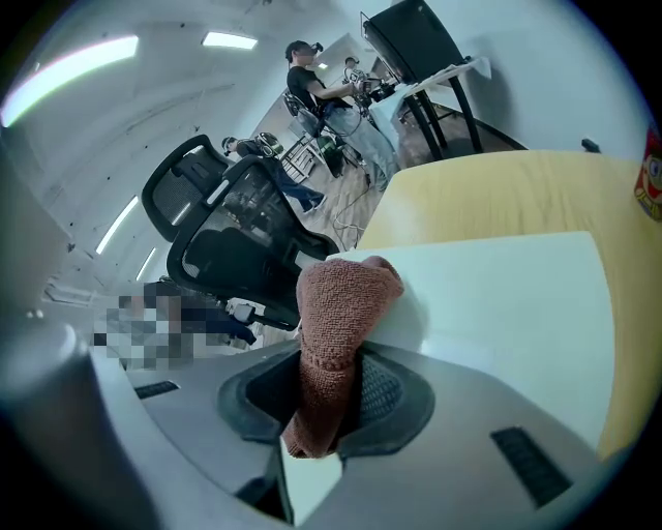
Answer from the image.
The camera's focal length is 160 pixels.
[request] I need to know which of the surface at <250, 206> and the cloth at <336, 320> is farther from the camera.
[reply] The surface at <250, 206>
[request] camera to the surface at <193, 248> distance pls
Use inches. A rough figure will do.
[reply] About 14 inches
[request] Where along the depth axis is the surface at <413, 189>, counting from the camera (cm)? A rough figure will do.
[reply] About 23 centimetres
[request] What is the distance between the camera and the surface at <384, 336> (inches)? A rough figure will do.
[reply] About 4 inches
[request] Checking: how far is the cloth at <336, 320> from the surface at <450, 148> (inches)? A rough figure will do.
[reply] About 79 inches
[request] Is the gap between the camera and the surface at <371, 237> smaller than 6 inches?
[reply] Nope
